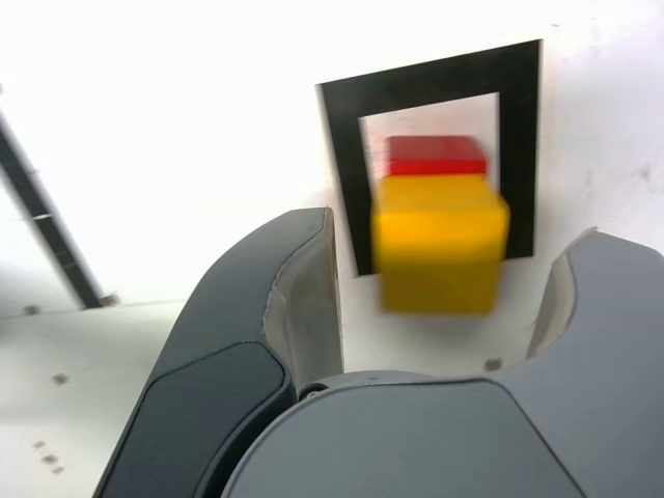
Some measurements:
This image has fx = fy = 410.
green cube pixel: no green cube in this image
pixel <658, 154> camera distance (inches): 7.3
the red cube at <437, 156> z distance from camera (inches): 6.7
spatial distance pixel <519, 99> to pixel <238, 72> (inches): 5.1
